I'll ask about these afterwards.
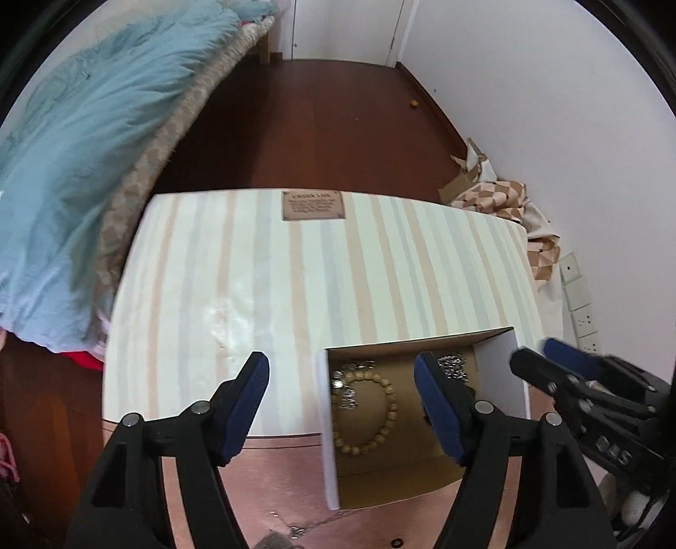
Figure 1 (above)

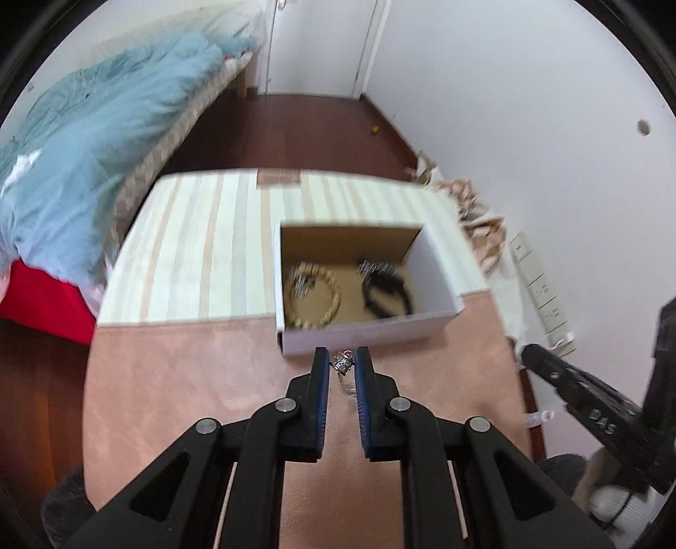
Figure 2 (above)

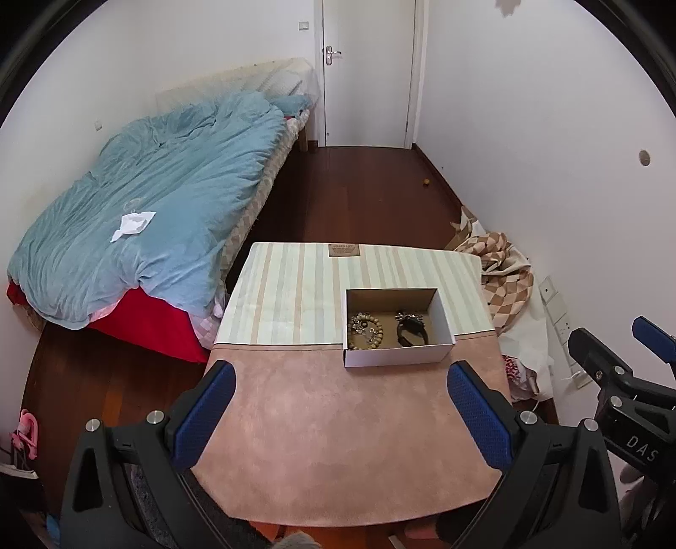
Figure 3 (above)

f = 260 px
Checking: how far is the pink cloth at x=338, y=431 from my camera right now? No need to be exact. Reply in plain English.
Roughly 36cm.
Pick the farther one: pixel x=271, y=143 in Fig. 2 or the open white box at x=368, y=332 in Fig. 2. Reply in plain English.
That's pixel x=271, y=143 in Fig. 2.
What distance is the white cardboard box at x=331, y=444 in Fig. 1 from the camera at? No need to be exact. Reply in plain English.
Around 15cm.
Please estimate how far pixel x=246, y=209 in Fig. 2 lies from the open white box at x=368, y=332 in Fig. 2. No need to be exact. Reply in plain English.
Around 26cm, point to point.
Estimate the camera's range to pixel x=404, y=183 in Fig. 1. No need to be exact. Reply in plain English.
99cm, roughly.
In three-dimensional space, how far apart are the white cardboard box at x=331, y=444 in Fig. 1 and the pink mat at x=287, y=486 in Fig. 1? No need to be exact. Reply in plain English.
10cm or so.
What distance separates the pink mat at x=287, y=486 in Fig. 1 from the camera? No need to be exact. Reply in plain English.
Close to 19cm.
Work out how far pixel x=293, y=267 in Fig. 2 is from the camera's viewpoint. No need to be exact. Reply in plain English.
About 32cm from the camera.
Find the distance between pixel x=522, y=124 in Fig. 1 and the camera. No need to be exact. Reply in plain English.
Estimated at 66cm.
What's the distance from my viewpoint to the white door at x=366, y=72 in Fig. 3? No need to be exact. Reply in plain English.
172cm, roughly.
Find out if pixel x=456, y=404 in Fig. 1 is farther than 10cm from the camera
Nope.
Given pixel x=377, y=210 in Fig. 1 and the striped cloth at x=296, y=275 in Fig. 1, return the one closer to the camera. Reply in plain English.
The striped cloth at x=296, y=275 in Fig. 1 is in front.
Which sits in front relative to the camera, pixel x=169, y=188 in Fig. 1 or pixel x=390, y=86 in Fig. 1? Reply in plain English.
The nearer one is pixel x=169, y=188 in Fig. 1.
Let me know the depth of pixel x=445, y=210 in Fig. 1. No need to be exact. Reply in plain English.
Roughly 33cm.
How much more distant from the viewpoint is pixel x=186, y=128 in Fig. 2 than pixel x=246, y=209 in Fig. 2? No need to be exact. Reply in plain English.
Something like 19cm.
